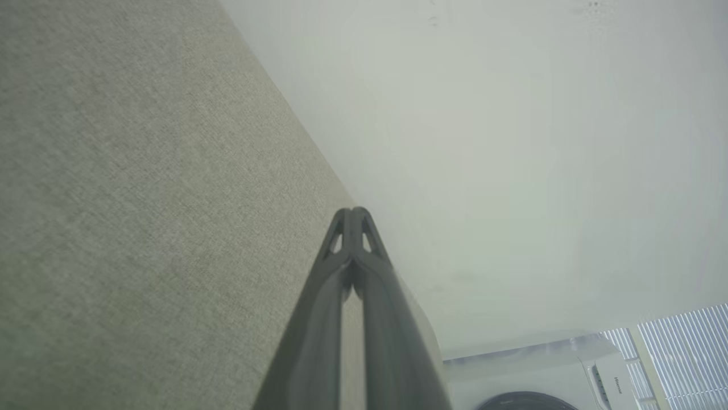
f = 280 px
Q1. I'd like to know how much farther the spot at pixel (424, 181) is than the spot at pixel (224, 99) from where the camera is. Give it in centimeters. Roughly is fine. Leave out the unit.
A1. 45

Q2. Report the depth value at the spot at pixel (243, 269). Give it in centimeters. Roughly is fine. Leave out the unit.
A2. 20

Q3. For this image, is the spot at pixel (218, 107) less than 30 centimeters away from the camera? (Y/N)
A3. Y

